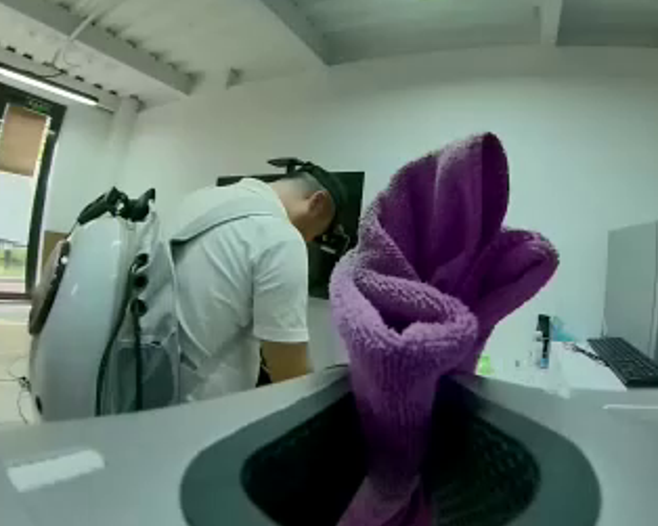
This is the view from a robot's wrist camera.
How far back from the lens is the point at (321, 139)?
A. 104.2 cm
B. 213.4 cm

B

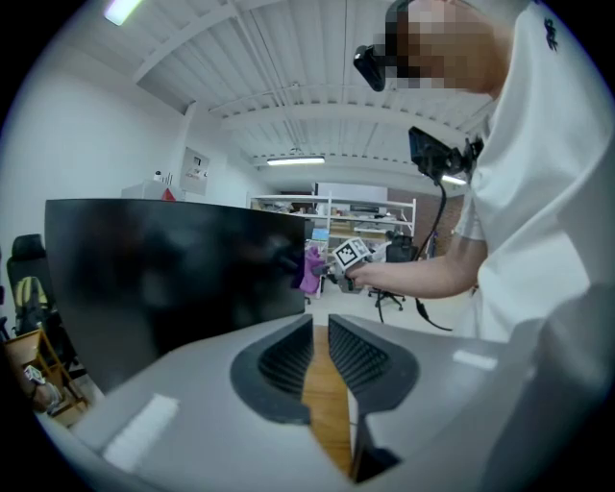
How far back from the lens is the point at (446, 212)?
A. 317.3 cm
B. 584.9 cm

A

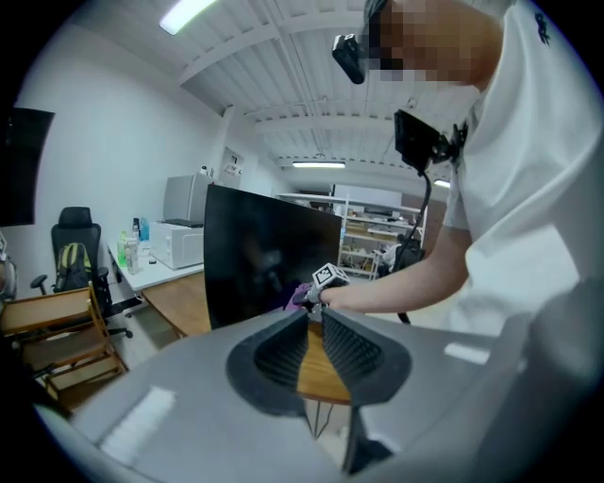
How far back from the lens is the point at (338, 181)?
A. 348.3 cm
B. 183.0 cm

A

